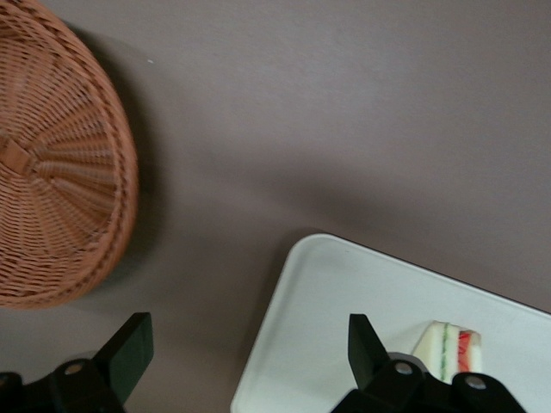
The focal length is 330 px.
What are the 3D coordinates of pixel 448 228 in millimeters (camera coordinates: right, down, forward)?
(161, 16, 312)

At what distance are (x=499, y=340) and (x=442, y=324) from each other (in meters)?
0.059

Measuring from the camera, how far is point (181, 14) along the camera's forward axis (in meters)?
0.294

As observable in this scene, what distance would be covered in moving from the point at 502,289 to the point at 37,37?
48.3 cm

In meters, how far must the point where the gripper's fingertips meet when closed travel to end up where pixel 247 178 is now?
0.182

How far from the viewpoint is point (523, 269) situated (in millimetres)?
313

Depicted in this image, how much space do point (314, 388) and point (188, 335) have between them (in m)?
0.156

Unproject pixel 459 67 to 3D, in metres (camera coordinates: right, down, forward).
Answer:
(0.152, -0.120, 0.278)

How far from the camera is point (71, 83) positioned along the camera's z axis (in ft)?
1.011

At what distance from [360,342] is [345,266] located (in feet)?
0.699

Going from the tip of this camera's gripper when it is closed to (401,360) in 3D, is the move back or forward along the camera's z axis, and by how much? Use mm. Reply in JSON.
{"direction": "back", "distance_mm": 56}

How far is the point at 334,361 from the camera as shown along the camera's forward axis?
36.3 cm

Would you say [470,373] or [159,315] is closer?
[470,373]

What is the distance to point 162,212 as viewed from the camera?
0.344 meters

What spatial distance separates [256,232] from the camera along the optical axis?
33.8 cm

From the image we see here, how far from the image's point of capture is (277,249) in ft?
1.115

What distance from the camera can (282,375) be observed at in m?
0.376

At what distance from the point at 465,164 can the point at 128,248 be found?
1.129 feet

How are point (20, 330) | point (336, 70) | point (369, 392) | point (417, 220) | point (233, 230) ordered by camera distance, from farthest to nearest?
point (20, 330)
point (233, 230)
point (417, 220)
point (336, 70)
point (369, 392)

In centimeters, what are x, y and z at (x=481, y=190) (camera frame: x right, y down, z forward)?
(18.4, -1.8, 30.0)

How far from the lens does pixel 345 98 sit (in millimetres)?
295

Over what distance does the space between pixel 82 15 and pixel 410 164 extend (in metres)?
0.329

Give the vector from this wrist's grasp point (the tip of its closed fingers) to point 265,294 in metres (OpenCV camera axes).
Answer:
(-0.001, 0.037, 0.191)

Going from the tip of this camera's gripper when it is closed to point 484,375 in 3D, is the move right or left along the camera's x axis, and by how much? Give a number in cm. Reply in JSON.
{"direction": "right", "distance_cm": 7.2}

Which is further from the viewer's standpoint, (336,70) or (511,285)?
(511,285)

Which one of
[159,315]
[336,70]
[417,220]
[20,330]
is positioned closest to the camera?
[336,70]

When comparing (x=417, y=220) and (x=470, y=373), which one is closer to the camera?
(x=470, y=373)
